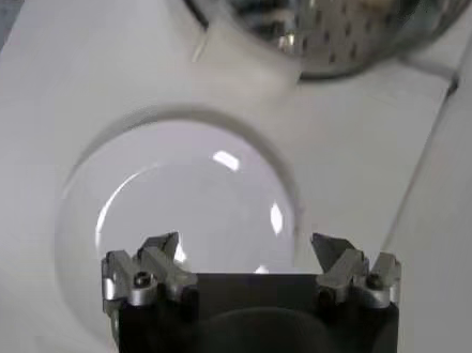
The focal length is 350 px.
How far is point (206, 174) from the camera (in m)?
0.463
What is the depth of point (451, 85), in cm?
54.0
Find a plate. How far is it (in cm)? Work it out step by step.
Position in the image: (178, 205)
Edge pixels: (56, 240), (279, 181)
Size in the image = √((279 - 56)² + (240 - 181)²) = 231 px
True size ≈ 29.2 cm
Distance from the camera = focal length · true size / size in the image = 350 · 29.2 / 231 = 44.2 cm
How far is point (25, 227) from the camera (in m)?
0.439
